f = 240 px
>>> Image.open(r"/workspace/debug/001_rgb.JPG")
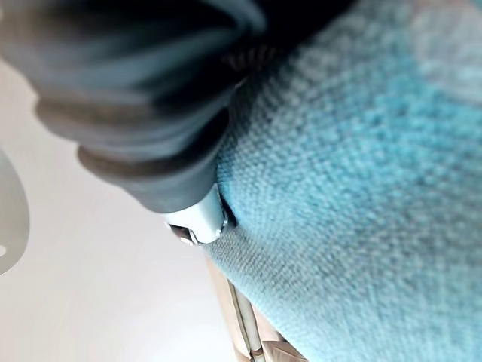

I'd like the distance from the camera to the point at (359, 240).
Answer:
approx. 6.5 cm
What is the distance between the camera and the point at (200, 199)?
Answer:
approx. 7.7 cm
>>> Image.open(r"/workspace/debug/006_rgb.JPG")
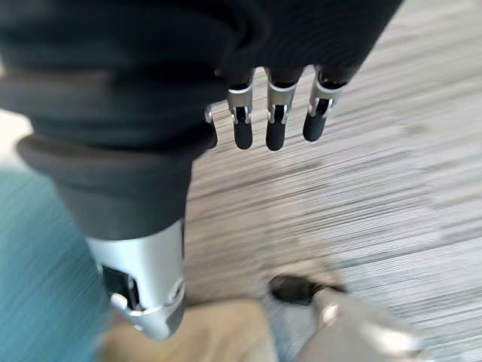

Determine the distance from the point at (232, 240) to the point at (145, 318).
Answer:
approx. 57.8 cm
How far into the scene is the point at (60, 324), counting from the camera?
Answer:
approx. 10.8 cm
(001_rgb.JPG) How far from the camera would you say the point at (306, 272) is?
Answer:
approx. 8.4 cm
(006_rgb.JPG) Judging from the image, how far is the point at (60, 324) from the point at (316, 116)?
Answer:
approx. 18.5 cm
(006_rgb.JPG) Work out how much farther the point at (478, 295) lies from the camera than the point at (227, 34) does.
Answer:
approx. 44.7 cm
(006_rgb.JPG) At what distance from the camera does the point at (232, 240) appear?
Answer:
approx. 66.0 cm
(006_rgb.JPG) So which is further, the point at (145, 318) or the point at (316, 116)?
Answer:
the point at (316, 116)
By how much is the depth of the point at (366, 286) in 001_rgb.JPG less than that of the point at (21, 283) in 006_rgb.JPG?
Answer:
3.0 cm
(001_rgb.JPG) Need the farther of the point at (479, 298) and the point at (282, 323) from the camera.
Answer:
the point at (282, 323)
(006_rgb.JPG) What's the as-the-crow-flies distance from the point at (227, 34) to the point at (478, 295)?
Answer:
approx. 73.9 cm
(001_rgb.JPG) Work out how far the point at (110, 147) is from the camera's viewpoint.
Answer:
approx. 5.7 cm
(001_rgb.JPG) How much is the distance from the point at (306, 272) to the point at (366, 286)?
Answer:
approx. 2.0 cm
